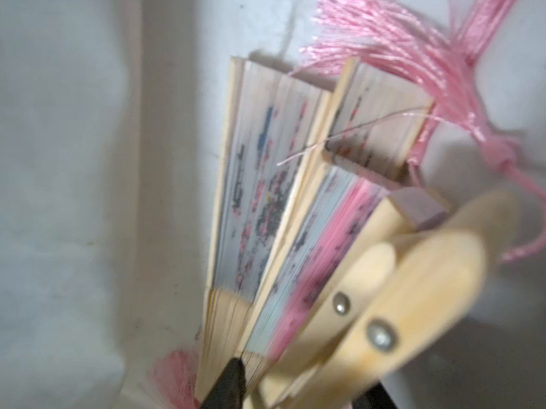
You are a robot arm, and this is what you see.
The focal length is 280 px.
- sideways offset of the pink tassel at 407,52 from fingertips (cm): 2.9 to the right
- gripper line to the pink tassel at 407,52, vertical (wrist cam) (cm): 9.2 up
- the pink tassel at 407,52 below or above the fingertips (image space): above
